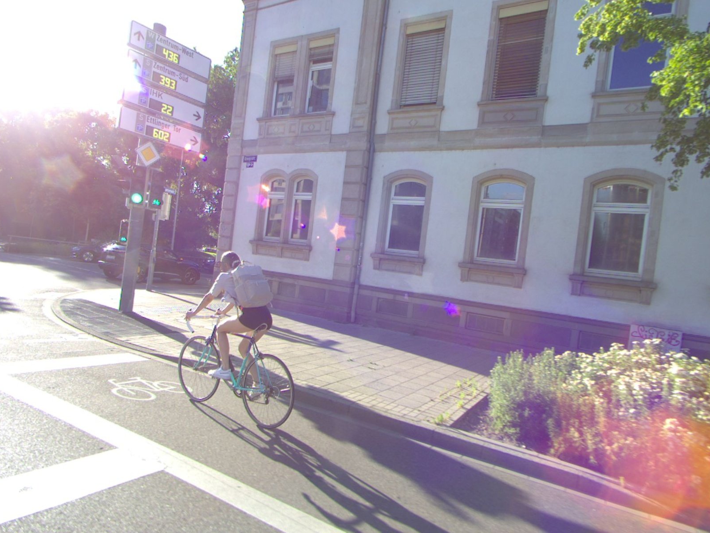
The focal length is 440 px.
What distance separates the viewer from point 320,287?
12082mm

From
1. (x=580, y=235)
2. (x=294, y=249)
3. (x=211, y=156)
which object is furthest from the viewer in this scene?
(x=211, y=156)

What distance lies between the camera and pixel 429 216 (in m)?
10.7

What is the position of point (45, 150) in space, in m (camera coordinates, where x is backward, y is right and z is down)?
(-51.23, -34.81, -12.50)

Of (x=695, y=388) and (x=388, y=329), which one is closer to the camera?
(x=695, y=388)

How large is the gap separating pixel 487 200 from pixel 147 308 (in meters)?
8.52

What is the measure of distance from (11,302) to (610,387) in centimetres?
1138

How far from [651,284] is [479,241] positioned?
11.7 feet

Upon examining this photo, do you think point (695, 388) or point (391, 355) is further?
point (391, 355)

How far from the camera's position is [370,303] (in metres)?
11.4

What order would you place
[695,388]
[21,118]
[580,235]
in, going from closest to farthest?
[695,388], [580,235], [21,118]

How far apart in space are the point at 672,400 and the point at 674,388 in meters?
0.10

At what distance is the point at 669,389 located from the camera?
3739 mm

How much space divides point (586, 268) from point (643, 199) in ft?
5.51

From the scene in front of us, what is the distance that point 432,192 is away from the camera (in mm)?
10710

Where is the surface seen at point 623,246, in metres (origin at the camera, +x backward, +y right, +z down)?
(-8.59, 5.41, -0.39)

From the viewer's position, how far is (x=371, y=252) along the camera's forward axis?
11583 mm

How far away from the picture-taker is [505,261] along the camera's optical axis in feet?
32.3

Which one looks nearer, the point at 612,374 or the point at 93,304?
the point at 612,374

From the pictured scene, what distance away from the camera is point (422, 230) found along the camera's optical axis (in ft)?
35.5

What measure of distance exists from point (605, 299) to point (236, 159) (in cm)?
1110

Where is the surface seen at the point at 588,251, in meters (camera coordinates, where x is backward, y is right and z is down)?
(-8.90, 4.85, -0.30)

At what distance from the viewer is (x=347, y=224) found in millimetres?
11674
